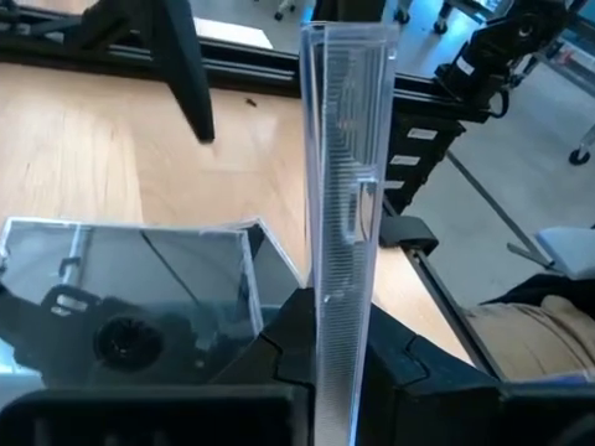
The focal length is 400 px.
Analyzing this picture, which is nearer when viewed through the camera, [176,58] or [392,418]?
[392,418]

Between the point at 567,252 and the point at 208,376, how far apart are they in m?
0.680

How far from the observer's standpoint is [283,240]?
11.06 inches

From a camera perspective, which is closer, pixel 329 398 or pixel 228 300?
pixel 329 398

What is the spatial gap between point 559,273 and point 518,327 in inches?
5.63

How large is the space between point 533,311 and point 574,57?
3.762 meters

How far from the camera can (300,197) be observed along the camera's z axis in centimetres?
32.0

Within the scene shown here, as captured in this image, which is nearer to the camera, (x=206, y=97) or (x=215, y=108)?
(x=206, y=97)

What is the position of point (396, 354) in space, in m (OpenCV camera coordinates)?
(0.016, 0.022, 0.067)

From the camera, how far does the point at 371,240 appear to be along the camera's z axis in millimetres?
65

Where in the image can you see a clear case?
[347, 212]

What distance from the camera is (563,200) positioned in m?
2.292

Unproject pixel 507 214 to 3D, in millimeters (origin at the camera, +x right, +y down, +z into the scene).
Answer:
(1022, -39, 1989)

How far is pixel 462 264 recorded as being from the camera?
161.7 cm

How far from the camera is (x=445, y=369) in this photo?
0.062 meters

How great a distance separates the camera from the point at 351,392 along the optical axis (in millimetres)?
73

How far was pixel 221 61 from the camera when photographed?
402 millimetres

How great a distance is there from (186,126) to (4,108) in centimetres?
13.2
